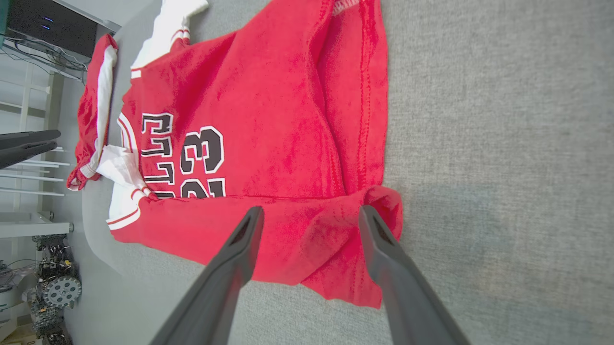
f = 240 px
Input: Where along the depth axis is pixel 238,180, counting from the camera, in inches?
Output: It's roughly 7.8 in from the lens.
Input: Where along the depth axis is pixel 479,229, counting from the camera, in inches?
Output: It's roughly 4.6 in from the lens.
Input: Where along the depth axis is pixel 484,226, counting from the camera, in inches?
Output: It's roughly 4.6 in from the lens.
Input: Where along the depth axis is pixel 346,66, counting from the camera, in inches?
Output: It's roughly 6.2 in from the lens.
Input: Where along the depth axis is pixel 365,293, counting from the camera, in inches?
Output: It's roughly 5.6 in from the lens.
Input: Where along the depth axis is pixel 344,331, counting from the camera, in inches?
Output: It's roughly 6.0 in from the lens.
